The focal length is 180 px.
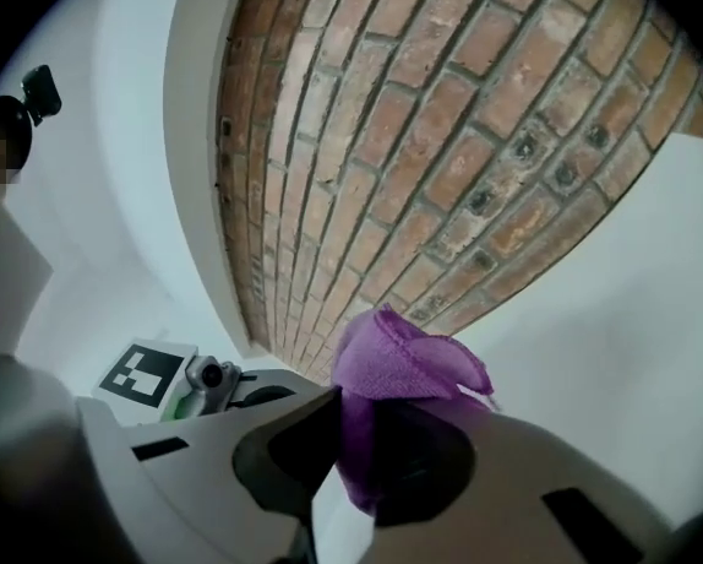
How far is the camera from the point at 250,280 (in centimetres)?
65.8

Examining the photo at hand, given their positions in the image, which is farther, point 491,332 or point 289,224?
point 289,224

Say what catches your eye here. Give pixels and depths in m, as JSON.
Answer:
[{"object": "purple cloth", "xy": [413, 356], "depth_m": 0.077}]

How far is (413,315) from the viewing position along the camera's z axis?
39.8 centimetres

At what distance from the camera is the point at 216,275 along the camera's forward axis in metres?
0.558

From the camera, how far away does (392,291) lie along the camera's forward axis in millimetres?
385

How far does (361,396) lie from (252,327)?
1.146m

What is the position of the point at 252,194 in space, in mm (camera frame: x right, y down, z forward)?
(-237, -213, 398)

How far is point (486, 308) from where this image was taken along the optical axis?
0.976ft

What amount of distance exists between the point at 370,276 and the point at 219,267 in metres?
0.524

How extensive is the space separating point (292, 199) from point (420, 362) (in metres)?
0.385

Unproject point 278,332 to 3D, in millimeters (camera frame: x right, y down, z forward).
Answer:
(-362, 248, 860)

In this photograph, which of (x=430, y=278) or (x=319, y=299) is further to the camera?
(x=319, y=299)

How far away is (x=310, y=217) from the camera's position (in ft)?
1.209

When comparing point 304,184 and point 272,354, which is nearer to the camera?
point 304,184

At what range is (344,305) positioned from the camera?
0.491 metres

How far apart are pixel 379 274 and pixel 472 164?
249 mm

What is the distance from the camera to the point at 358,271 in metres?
0.398
